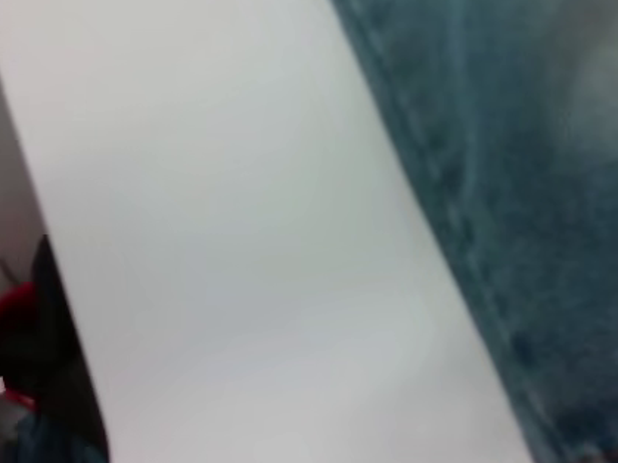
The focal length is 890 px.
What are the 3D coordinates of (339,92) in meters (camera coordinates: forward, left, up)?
(0.283, -0.010, 0.044)

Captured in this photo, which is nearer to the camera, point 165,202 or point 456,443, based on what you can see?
point 456,443

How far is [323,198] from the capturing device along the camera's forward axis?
0.271m

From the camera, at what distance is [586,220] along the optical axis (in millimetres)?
242

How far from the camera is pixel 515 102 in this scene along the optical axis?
10.26 inches

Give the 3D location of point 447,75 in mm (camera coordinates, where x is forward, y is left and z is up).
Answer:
(271, -42, 47)

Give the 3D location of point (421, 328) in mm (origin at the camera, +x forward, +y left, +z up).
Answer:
(246, -31, -27)

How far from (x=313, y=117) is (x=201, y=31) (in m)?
0.058

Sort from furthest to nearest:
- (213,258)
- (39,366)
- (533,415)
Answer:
1. (39,366)
2. (213,258)
3. (533,415)

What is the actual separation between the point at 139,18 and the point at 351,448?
0.173 m

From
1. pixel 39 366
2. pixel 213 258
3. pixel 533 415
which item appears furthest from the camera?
pixel 39 366

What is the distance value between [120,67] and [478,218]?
0.463 ft

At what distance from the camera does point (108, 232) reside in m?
0.289

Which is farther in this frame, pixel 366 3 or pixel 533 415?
pixel 366 3

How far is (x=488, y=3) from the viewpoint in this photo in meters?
0.275

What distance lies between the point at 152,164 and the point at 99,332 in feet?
0.190

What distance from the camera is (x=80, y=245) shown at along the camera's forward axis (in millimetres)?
290

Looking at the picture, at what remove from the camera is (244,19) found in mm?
306

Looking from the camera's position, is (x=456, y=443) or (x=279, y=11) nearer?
(x=456, y=443)

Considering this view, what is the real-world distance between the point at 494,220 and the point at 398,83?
56mm

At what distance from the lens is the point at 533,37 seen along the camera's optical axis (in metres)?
0.267

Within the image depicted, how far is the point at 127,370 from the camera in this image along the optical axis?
0.879 feet
